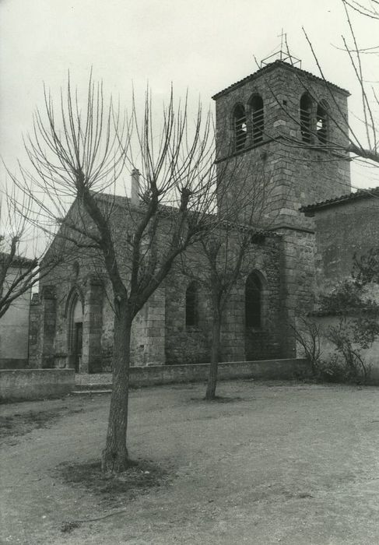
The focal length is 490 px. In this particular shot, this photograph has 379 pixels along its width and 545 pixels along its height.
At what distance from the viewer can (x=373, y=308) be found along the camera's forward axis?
46.4 ft

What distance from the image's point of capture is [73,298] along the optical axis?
68.1ft

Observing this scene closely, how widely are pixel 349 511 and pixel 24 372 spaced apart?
9241mm

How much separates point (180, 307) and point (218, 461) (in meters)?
11.3

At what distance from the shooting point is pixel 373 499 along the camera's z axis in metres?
4.74

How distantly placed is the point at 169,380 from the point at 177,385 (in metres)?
0.28

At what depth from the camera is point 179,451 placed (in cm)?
687

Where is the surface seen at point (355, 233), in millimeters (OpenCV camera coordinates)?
(5539, -1313, 16531)

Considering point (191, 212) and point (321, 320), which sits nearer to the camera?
point (191, 212)

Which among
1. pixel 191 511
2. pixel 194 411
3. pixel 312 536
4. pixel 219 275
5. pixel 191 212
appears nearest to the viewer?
pixel 312 536

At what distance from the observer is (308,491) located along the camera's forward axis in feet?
16.4

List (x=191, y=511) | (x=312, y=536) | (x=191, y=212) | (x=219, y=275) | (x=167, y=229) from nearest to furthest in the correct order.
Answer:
(x=312, y=536) → (x=191, y=511) → (x=191, y=212) → (x=219, y=275) → (x=167, y=229)

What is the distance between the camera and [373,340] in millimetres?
14016

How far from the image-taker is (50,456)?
6.85 m

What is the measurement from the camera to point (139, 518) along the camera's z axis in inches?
178

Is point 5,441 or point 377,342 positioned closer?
point 5,441

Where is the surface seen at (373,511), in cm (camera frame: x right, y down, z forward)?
(165, 214, 445)

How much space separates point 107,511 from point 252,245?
15831mm

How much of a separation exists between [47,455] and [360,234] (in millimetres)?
12684

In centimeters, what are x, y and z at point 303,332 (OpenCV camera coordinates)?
(381, 202, 1658)

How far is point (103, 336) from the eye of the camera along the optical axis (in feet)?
59.0

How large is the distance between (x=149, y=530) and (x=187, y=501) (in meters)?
0.77

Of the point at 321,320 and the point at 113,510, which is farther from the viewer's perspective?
the point at 321,320
